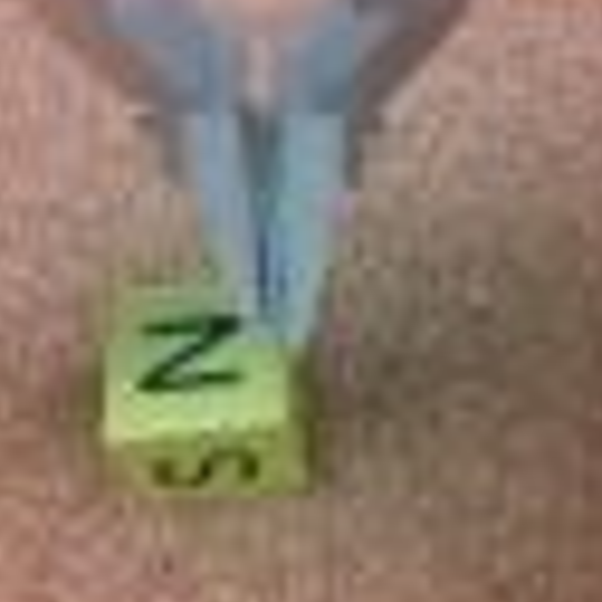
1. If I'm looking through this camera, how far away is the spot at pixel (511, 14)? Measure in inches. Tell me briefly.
Around 11.2 in.
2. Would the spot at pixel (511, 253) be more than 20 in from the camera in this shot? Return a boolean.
False
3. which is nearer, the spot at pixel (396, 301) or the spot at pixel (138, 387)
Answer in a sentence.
It looks like the spot at pixel (138, 387) is nearer.
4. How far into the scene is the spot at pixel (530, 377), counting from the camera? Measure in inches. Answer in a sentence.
The spot at pixel (530, 377) sits about 8.8 in away.
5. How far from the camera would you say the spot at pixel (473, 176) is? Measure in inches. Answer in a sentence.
I'd estimate 10.1 in.
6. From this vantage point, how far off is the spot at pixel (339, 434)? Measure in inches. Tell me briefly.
About 8.7 in.
